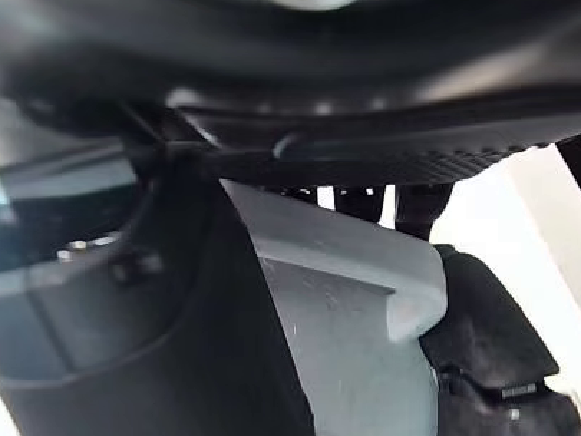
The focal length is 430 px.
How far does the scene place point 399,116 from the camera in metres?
0.059

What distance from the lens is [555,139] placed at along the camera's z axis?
0.218 ft

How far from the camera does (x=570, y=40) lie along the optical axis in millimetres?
54

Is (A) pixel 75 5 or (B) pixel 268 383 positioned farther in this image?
(B) pixel 268 383

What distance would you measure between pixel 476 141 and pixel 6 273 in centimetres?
6.5

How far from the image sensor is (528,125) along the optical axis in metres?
0.061

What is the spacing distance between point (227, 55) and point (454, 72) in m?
0.029

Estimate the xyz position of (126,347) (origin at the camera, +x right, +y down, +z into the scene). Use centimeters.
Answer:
(-2.3, 1.8, 6.2)

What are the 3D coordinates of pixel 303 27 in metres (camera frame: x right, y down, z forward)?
(0.002, -0.023, 0.054)

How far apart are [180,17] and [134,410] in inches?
2.09

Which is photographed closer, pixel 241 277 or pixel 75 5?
pixel 75 5

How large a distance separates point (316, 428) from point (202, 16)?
7.8 centimetres

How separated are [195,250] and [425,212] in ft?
0.225

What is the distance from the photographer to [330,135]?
0.201 ft

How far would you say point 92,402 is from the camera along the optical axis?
0.205 ft

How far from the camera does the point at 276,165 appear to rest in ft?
0.241

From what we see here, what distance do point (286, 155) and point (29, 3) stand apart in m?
0.033

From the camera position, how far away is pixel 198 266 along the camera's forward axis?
65mm

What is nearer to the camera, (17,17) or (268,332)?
(17,17)

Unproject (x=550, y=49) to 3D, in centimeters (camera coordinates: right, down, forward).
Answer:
(3.3, -2.2, 5.5)

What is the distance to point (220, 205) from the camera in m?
0.072
